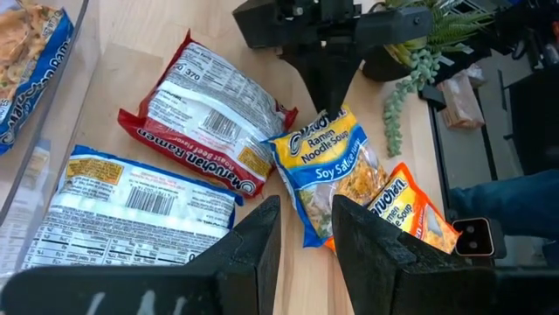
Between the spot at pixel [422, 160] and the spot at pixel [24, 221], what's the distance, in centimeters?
~41.7 cm.

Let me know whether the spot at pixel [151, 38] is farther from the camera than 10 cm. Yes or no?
Yes.

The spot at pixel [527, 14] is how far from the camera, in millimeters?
~538 mm.

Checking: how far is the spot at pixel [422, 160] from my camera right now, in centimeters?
~38.5 cm.

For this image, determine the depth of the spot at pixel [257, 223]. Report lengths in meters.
~0.079 m.

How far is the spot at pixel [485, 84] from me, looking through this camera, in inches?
~87.6 in.

